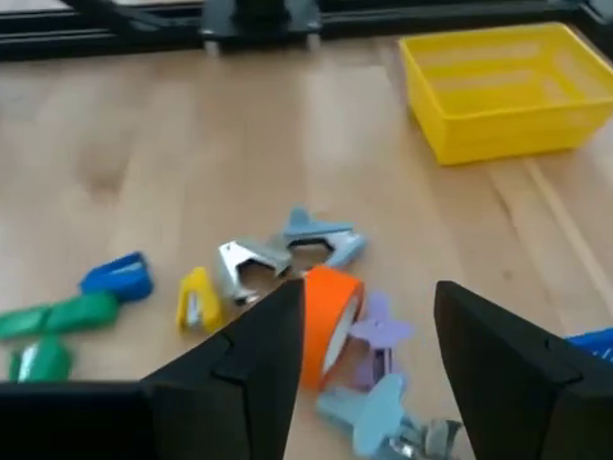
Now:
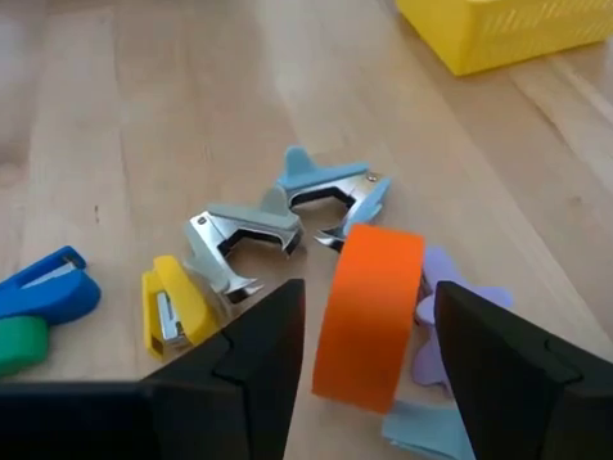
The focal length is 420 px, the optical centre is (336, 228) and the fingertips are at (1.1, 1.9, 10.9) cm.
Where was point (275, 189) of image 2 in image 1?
[279, 234]
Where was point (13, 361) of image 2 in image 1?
[95, 320]
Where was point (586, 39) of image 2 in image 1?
[555, 146]
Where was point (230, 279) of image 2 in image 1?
[238, 289]
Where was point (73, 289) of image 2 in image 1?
[138, 280]
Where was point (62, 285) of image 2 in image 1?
[132, 276]
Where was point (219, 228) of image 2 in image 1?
[238, 254]
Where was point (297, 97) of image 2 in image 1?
[321, 164]
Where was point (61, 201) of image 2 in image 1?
[139, 219]
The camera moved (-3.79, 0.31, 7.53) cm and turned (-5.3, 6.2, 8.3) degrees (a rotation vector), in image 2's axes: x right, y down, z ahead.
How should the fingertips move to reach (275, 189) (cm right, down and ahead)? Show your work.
Same point in image 1: (279, 234)
Lens distortion: small
Corrected for the turn = (279, 234) rotated by (5.3, -6.2, -8.3) degrees = (230, 207)
Parallax in x = 230 - 275 = -45 px
Pixels from centre = 230 - 336 = -106 px
Depth = (focal length * move right - pixels from centre * move ahead) / parallax = (420 * (-3.79) - (-106) * 7.53) / (-45) = (-1591.8 - (-798.18)) / (-45) = -793.62 / (-45) = 17.6 cm
Right of the camera = (x - centre x) * depth / focal length = (275 - 336) * 17.6 / 420 = -2.6 cm
Down from the camera = (y - centre y) * depth / focal length = (189 - 228) * 17.6 / 420 = -1.6 cm
From the fingertips = (right, down, depth) - fingertips = (-2.6, -1.6, 17.6) - (1.1, 1.9, 10.9) = (-3.7, -3.5, 6.7) cm
Between the fingers? no
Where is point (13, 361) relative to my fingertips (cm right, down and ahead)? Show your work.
Same point in image 1: (95, 320)
Lens distortion: small
Corrected for the turn = (95, 320) rotated by (5.3, -6.2, -8.3) degrees = (51, 324)
Parallax in x = 51 - 13 = 38 px
Pixels from centre = 51 - 336 = -285 px
Depth = (focal length * move right - pixels from centre * move ahead) / parallax = (420 * (-3.79) - (-285) * 7.53) / 38 = (-1591.8 - (-2146.05)) / 38 = 554.25 / 38 = 14.6 cm
Right of the camera ~ -11.4 cm
Down from the camera ~ 4.7 cm
From the fingertips = (right, down, depth) - fingertips = (-11.4, 4.7, 14.6) - (1.1, 1.9, 10.9) = (-12.5, 2.8, 3.7) cm
Between the fingers? no
